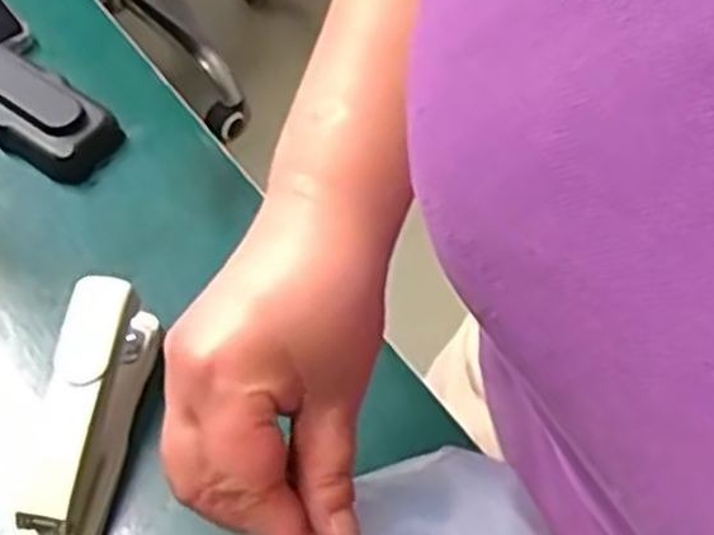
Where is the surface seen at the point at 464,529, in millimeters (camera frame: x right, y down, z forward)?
(38, 94, 351)

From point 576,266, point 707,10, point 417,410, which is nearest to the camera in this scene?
point 707,10

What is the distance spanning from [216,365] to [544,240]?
0.443 feet

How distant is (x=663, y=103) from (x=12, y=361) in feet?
1.253

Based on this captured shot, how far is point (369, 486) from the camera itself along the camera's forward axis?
34.6 cm

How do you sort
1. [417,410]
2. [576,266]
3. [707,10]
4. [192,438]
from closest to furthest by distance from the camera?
[707,10], [576,266], [192,438], [417,410]

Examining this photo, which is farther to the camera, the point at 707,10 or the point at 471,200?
the point at 471,200

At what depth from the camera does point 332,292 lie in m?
0.312

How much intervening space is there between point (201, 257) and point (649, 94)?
36.1 centimetres

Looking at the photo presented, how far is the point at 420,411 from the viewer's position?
1.464 feet

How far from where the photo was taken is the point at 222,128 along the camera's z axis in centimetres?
150.0

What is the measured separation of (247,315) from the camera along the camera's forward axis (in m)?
0.301

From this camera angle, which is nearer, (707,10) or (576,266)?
(707,10)

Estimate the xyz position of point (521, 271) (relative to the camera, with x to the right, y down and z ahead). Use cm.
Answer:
(3.2, 0.1, 19.7)

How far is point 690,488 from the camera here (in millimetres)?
178

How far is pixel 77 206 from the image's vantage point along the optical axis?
1.731 feet

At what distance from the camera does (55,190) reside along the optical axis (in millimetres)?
532

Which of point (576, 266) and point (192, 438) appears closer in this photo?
point (576, 266)

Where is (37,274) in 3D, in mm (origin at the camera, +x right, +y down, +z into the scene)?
(-169, 4, 501)

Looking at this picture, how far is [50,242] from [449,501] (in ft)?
0.897

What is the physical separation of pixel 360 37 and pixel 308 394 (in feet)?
0.405

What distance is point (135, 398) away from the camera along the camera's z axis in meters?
0.456

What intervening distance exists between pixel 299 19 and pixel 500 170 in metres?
1.593
